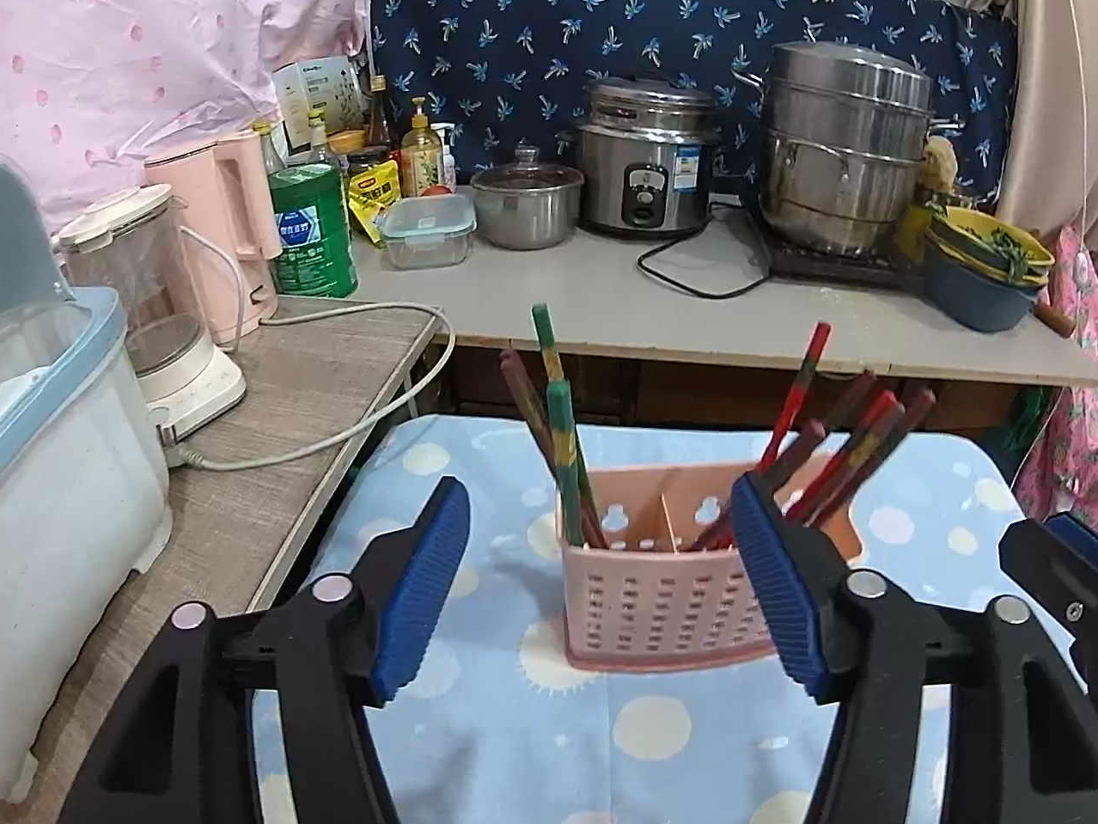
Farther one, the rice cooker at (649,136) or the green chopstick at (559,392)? rice cooker
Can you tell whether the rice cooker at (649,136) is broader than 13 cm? Yes.
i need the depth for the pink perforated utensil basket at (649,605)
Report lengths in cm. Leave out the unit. 27.0
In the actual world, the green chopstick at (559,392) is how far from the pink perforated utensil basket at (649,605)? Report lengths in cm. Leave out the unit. 16.1
